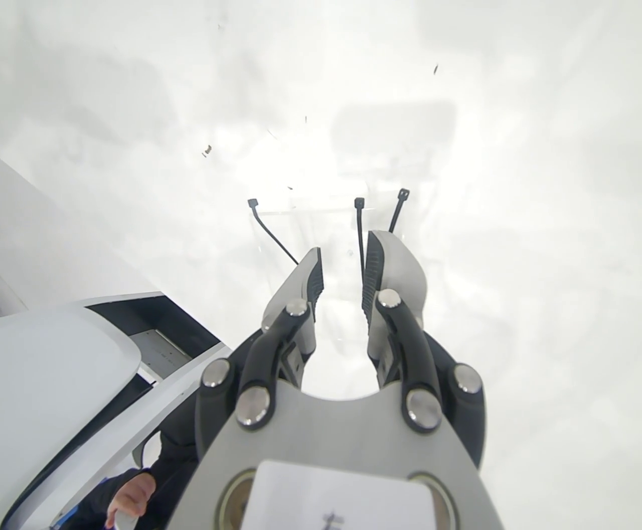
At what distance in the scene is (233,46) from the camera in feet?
0.46

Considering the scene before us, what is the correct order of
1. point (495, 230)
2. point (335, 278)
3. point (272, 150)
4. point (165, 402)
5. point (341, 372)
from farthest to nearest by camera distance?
point (165, 402) → point (341, 372) → point (335, 278) → point (272, 150) → point (495, 230)

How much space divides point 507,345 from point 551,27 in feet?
0.58

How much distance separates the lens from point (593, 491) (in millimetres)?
176

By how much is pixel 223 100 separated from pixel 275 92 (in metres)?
0.04

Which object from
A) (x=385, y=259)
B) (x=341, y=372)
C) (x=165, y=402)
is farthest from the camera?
(x=165, y=402)

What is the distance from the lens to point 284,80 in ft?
0.45

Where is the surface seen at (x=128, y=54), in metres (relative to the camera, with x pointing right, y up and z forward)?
(-0.156, 0.143, 0.164)

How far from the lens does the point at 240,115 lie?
0.15 metres

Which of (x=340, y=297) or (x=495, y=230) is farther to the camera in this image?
(x=340, y=297)

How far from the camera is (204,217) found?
20.4 centimetres

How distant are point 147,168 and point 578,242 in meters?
0.32

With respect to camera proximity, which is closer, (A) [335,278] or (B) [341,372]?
(A) [335,278]

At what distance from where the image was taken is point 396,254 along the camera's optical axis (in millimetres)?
103

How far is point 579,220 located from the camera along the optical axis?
11.8 centimetres

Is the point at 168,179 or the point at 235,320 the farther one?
the point at 235,320

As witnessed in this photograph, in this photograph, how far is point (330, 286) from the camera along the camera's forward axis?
0.614ft

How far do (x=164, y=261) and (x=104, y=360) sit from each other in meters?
0.16

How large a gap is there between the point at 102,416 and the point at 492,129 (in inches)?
18.74

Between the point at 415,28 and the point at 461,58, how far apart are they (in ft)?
0.09

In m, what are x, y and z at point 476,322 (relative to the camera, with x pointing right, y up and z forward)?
(0.096, -0.053, 0.157)

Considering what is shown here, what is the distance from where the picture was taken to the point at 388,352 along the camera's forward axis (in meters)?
0.08

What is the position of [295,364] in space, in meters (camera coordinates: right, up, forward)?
(-0.016, -0.042, 0.079)
